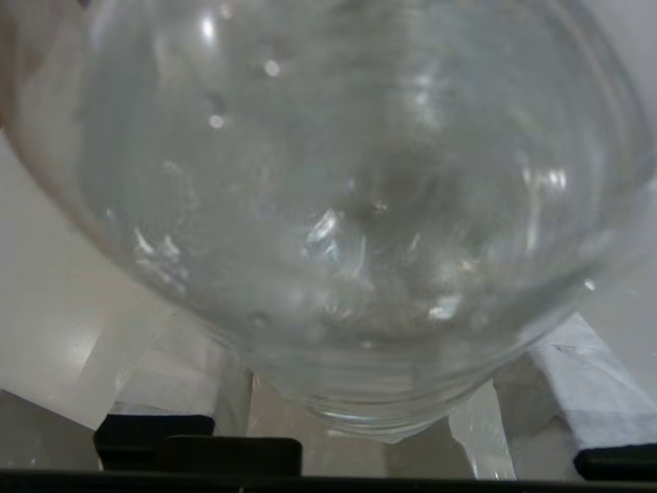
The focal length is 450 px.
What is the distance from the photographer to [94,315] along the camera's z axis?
0.192m

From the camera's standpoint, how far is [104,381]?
0.601 ft

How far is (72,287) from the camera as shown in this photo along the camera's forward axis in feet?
0.657

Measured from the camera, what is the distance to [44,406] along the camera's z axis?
177 mm

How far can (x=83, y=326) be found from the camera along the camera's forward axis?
0.627 feet

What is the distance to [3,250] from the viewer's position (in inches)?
8.41

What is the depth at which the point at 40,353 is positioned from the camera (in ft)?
0.621

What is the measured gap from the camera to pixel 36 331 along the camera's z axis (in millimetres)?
194

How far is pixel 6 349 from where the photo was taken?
19.2 cm
